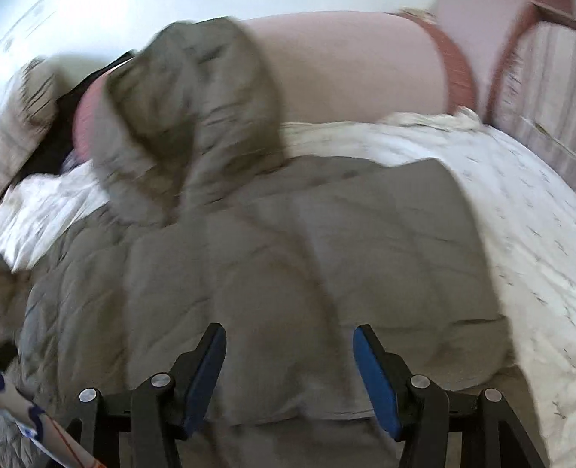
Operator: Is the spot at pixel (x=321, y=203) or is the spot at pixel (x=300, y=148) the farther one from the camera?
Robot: spot at pixel (x=300, y=148)
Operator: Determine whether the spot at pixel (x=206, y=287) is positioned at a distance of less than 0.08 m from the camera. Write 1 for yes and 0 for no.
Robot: 0
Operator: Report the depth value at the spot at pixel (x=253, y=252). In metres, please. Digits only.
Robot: 0.176
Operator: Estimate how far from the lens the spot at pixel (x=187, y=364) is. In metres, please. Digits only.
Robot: 0.078
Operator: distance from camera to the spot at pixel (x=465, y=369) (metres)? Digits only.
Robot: 0.113
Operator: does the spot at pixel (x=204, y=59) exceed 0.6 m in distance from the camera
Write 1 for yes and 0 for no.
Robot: 0
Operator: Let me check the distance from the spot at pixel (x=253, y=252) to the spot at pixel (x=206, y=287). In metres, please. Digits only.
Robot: 0.039
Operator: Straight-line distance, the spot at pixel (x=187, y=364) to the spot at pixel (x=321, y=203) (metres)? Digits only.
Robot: 0.152
